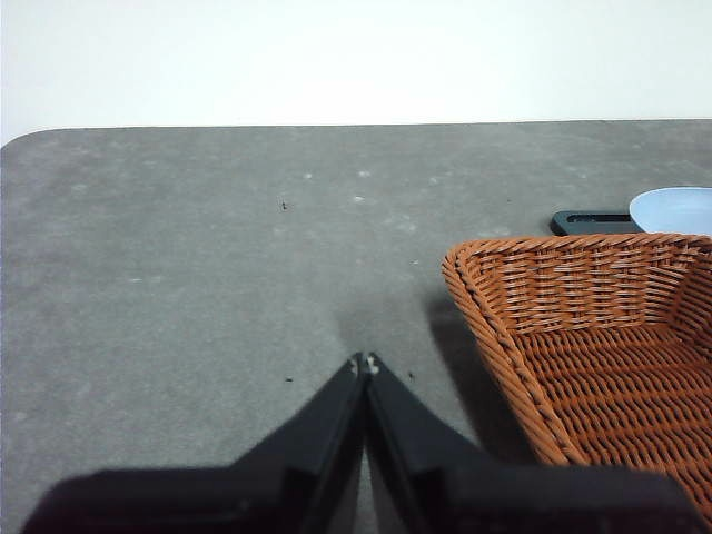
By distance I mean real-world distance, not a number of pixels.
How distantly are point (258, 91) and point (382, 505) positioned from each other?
69.3 centimetres

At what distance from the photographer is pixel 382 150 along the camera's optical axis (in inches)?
26.11

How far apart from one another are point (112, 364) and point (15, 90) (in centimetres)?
54.3

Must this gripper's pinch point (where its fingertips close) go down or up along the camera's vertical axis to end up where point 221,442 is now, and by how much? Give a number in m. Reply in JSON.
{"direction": "down", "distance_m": 0.063}

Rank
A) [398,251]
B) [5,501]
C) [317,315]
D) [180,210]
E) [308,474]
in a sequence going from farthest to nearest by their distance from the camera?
[180,210] > [398,251] > [317,315] > [5,501] > [308,474]

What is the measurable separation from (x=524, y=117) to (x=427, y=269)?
49.5 centimetres

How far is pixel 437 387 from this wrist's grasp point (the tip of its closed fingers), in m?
0.178

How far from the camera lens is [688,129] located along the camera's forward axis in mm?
788

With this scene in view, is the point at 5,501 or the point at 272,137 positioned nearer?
the point at 5,501

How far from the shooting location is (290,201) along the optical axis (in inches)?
20.31

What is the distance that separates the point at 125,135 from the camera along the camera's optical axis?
0.676 metres

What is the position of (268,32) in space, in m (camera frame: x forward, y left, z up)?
(0.674, 0.127, 0.312)

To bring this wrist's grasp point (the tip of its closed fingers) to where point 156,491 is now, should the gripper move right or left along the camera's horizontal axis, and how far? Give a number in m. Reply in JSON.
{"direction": "left", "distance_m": 0.022}

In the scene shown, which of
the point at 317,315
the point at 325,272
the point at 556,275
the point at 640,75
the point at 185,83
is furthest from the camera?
the point at 640,75

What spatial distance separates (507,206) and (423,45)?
32.1 centimetres

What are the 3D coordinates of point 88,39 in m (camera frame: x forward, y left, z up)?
(0.641, 0.349, 0.289)

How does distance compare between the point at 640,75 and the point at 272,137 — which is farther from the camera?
the point at 640,75

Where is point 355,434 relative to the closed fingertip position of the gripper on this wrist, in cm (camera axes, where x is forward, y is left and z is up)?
(-2.2, 0.2, -1.0)

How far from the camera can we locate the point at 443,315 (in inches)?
14.20

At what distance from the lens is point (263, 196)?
0.527m

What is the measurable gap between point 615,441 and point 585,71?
679mm

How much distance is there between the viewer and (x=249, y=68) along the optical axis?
27.24 inches

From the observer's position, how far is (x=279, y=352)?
32.1 cm

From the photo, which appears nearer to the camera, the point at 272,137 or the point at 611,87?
the point at 272,137

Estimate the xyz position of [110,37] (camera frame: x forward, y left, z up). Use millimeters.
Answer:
(644, 322, 293)

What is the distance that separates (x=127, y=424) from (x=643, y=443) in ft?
0.872

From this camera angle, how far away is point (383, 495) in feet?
0.324
